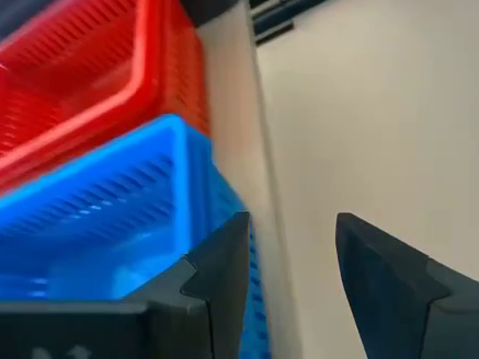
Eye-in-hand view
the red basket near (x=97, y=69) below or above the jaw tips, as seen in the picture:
above
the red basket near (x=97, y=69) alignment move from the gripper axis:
left by 13 centimetres, up by 3 centimetres
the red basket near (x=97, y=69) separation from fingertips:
21 centimetres
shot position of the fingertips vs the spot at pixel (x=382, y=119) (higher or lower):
lower
